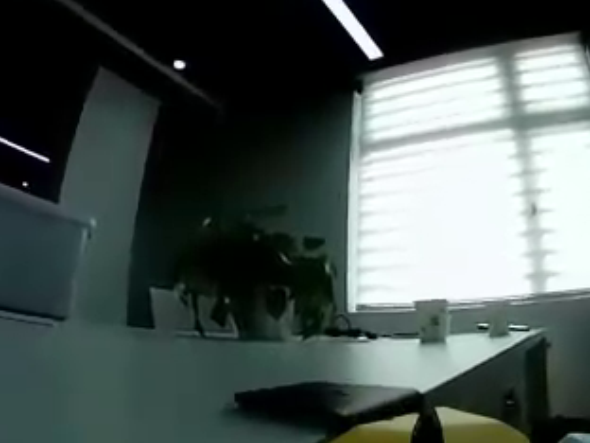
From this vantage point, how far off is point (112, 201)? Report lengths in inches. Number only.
119.8
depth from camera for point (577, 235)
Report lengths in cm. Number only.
182.1
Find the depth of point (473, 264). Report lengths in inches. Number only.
85.4
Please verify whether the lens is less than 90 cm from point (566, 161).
no
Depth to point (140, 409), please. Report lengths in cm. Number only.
11.2
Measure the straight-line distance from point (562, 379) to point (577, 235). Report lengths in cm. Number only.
83.7
